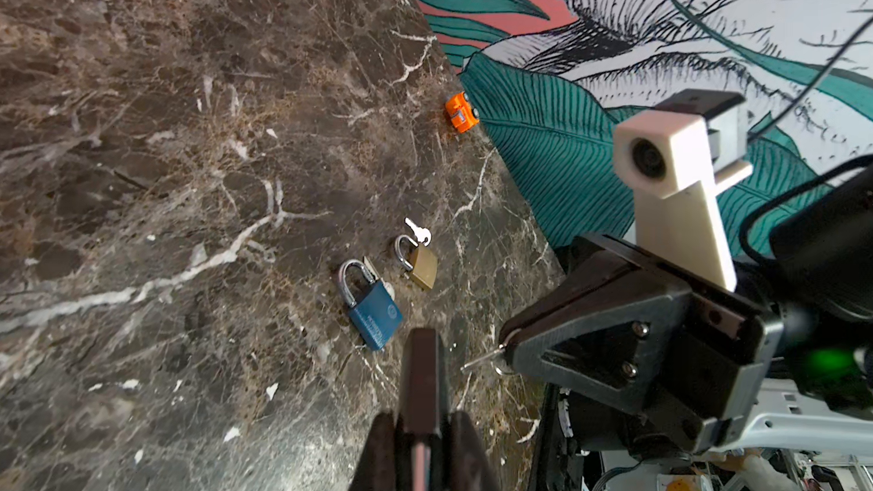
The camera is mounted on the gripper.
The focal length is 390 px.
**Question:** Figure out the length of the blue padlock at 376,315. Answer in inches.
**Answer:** about 2.5in

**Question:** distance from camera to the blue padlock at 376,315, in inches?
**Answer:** about 11.3in

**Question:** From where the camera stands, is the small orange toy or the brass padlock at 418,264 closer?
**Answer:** the brass padlock

